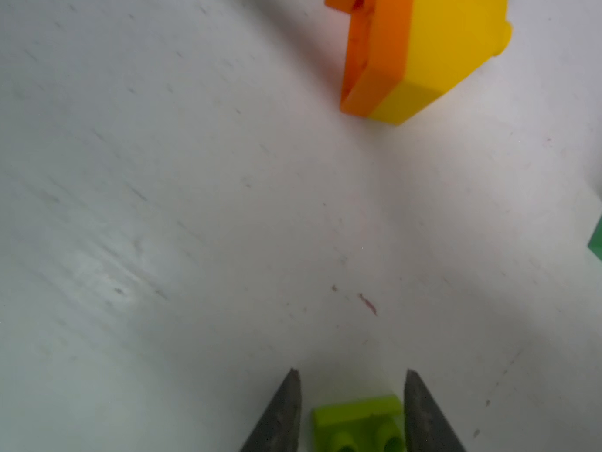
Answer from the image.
Checking: how far is the thin lime plate at (358, 441) from my camera right now (mm)? A rough figure will do. Return JSON.
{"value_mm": 93}
How long would a straight line from the thin lime plate at (358, 441) to the spot at pixel (373, 436) be (mm)? A rough figure will do. Return JSON.
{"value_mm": 5}
Say the depth of the spot at pixel (373, 436). Report lengths in mm. A rough figure will do. Return JSON.
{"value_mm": 94}
The spot at pixel (391, 35) — depth (mm)? A rough figure will do. Return JSON.
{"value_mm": 70}
